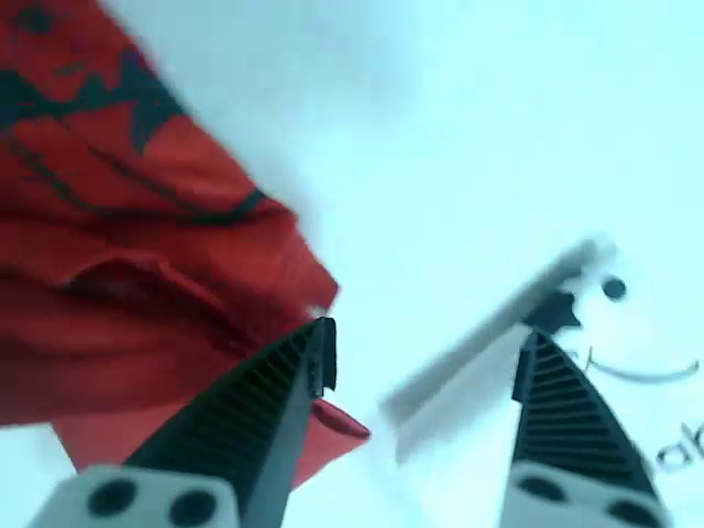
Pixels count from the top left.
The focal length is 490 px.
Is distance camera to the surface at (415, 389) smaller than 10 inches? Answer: yes
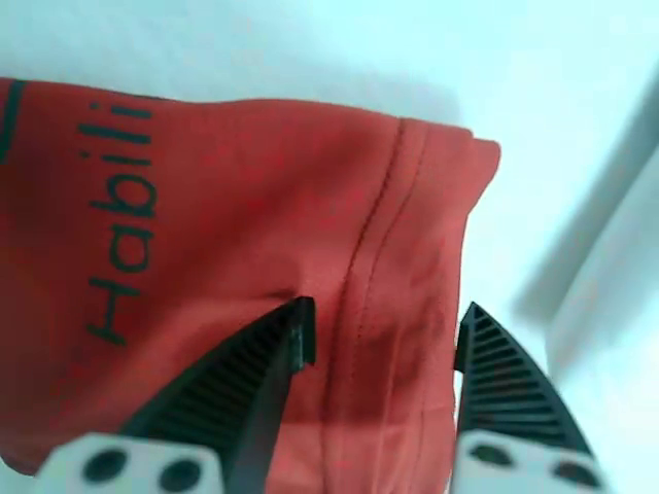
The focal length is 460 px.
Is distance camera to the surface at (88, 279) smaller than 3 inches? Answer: no
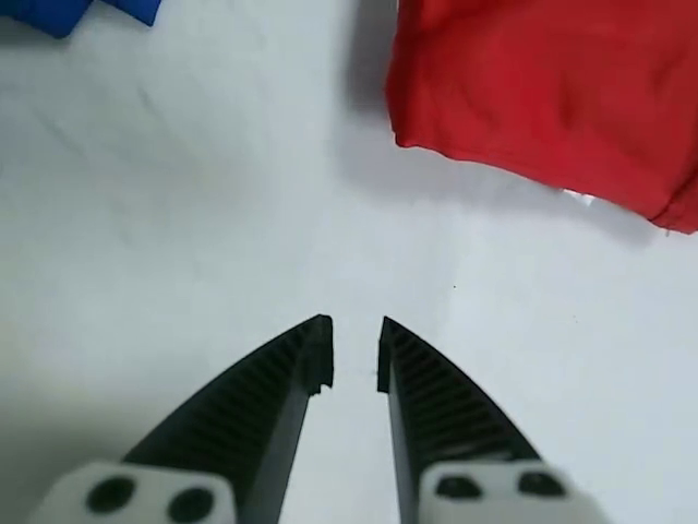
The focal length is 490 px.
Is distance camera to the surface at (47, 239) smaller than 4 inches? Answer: no
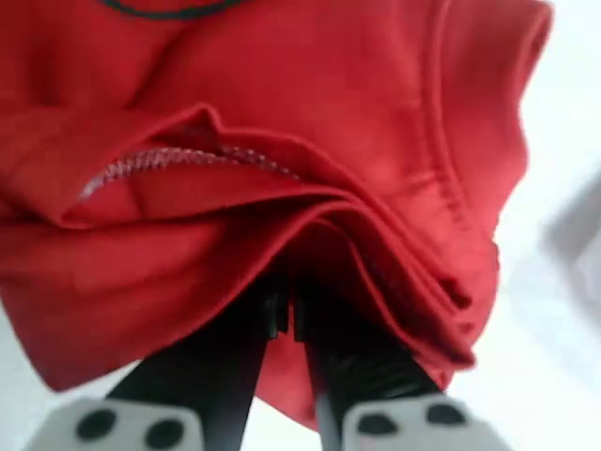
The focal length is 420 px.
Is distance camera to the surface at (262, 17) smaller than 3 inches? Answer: no
